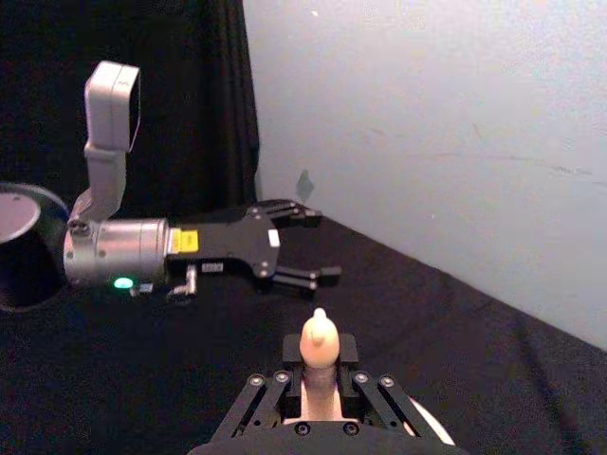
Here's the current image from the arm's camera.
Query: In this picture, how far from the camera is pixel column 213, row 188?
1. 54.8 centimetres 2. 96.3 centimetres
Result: 2
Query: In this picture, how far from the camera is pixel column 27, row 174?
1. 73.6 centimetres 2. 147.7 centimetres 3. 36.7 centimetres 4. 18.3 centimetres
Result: 1
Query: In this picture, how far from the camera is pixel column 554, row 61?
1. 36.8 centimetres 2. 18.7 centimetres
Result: 1
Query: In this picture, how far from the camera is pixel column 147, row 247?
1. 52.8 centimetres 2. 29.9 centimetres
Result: 2
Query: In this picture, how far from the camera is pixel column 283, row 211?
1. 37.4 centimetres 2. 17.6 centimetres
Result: 1
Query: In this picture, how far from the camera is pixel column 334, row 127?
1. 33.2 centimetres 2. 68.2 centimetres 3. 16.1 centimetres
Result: 2
